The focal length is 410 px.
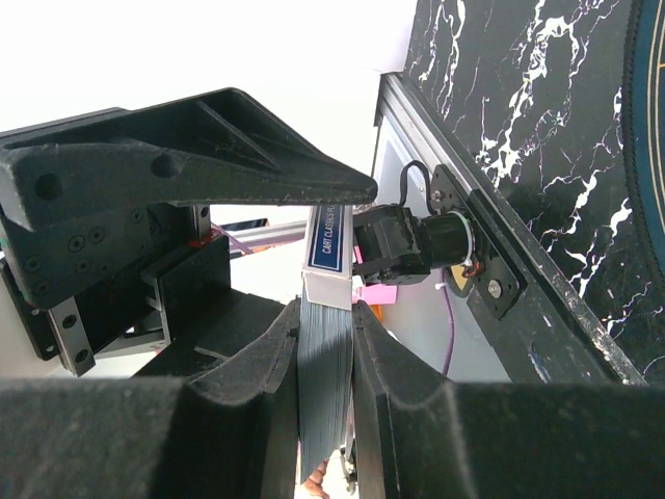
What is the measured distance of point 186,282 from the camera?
7.89 inches

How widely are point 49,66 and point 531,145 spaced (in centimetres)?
57.3

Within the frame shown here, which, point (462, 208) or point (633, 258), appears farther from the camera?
point (462, 208)

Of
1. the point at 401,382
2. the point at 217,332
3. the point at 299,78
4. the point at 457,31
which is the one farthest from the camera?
the point at 299,78

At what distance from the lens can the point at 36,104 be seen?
0.539 meters

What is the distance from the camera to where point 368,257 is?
1.378 feet

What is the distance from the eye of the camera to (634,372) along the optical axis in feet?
0.980

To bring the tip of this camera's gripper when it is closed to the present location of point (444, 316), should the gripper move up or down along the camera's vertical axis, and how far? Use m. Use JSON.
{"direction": "down", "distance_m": 0.071}

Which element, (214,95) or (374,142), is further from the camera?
(374,142)

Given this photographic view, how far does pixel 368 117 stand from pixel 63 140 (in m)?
0.629

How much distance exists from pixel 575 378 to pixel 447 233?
18.6 cm

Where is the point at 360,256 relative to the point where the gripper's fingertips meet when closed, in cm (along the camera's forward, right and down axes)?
(27.3, 2.9, -1.7)

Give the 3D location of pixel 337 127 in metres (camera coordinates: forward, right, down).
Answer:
(0.697, 0.007, -0.216)

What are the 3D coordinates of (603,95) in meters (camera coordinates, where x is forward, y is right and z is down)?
(0.281, 0.189, -0.111)

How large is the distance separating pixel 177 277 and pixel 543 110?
31.6cm

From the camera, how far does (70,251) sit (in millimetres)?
143

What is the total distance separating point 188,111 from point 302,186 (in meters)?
0.054

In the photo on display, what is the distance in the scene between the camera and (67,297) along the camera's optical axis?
0.481 feet

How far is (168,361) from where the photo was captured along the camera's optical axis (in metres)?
0.193

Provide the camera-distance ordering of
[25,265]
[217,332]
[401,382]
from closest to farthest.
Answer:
[401,382], [25,265], [217,332]

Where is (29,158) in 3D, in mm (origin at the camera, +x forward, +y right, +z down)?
(105, -79, -25)

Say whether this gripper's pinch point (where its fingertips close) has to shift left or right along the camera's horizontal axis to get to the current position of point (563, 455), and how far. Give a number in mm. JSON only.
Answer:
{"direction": "right", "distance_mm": 19}

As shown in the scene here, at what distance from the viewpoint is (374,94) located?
0.666 meters

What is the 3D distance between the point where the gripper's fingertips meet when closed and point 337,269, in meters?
0.021

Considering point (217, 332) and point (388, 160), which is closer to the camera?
point (217, 332)

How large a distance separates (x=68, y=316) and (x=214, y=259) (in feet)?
0.243

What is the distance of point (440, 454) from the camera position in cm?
3.4
